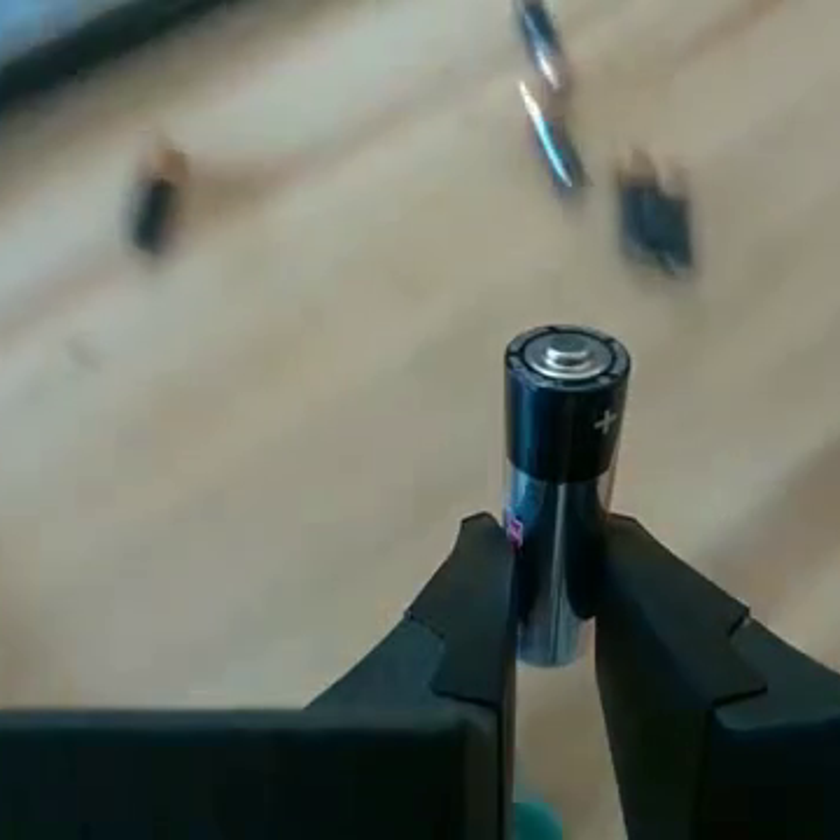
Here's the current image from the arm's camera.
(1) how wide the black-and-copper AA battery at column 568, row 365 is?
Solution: 1.3cm
